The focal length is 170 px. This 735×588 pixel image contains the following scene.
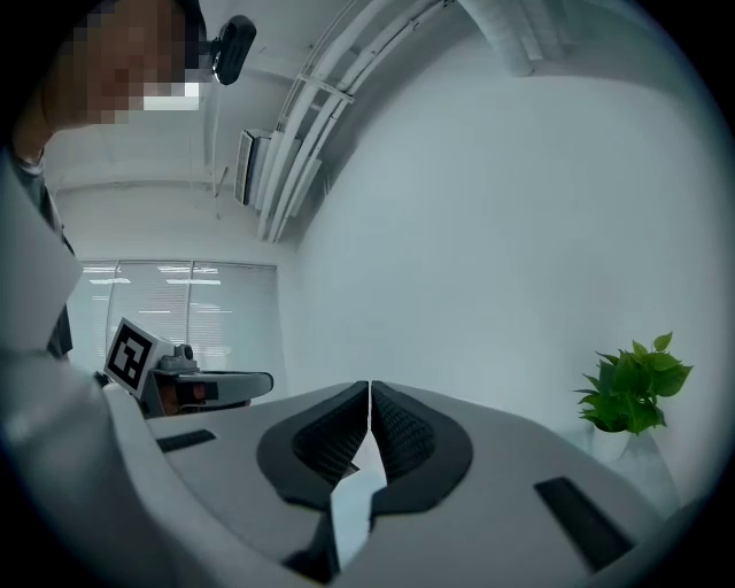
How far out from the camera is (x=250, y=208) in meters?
2.065

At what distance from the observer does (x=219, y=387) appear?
13.3 centimetres

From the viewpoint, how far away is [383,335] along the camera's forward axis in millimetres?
904

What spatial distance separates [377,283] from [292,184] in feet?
4.462

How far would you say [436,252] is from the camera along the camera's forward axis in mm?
657

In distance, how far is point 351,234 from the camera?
1161 millimetres

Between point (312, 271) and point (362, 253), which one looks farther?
point (312, 271)

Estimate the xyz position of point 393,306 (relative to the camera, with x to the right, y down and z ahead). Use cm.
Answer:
(11.7, 5.8, 84.8)

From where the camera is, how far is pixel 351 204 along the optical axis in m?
1.176

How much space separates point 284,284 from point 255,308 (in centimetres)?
46.9

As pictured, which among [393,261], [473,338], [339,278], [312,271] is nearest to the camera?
[473,338]

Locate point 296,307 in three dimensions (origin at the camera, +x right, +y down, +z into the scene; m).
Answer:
(-0.923, 0.164, 2.103)

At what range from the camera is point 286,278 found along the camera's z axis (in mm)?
2138

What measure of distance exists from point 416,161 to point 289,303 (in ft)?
6.529

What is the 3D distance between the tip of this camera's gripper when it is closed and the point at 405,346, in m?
0.722

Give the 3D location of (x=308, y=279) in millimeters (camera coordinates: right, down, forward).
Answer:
(-680, -162, 1862)

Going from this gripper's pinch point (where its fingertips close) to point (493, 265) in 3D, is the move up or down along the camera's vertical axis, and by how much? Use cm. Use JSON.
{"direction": "up", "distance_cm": 14.5}

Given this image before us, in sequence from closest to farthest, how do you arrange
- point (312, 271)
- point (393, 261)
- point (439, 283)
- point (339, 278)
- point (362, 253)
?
point (439, 283) → point (393, 261) → point (362, 253) → point (339, 278) → point (312, 271)

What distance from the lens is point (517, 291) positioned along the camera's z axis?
432mm

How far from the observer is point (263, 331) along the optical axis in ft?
5.997

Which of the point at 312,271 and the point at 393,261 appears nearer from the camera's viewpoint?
the point at 393,261

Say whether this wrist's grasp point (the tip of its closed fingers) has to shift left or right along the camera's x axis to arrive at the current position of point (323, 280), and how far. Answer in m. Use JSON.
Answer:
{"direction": "left", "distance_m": 0.412}

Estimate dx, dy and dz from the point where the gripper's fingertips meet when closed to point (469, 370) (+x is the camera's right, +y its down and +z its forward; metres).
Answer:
(0.362, 0.219, 0.436)

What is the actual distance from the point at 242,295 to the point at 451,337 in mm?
2167

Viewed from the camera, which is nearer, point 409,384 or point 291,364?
point 409,384

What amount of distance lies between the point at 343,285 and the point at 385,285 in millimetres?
433

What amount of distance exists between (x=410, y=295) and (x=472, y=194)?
479 mm
